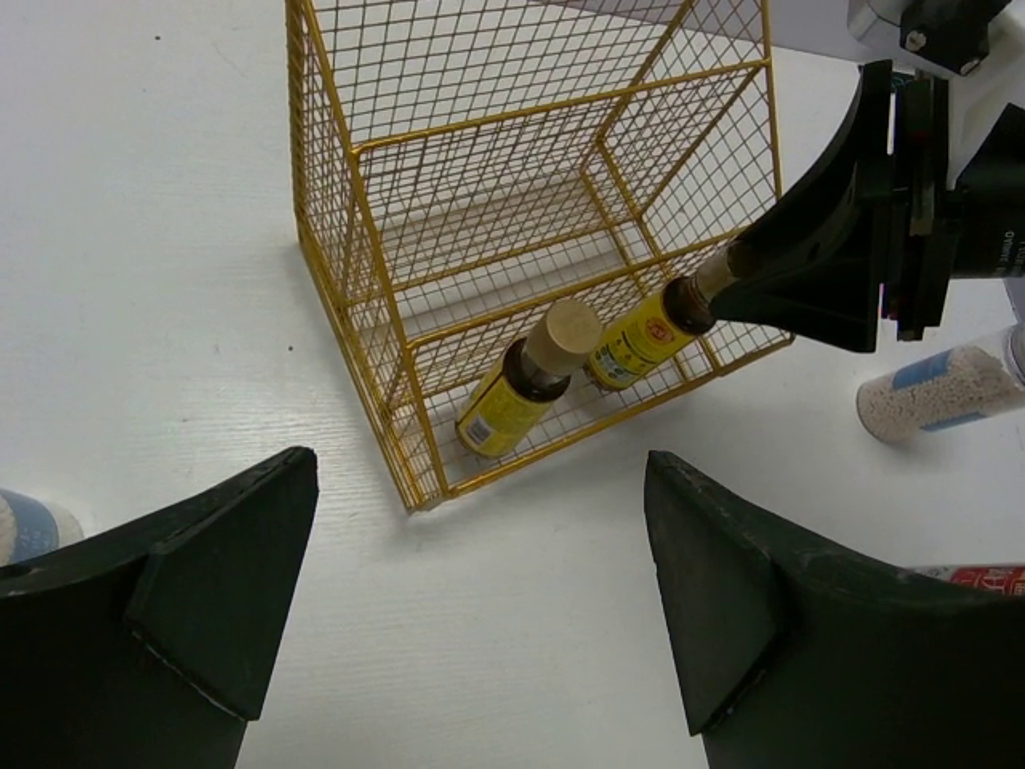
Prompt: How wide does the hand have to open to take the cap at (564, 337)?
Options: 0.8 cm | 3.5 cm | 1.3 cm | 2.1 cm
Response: 3.5 cm

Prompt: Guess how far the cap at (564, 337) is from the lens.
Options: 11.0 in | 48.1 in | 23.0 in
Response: 11.0 in

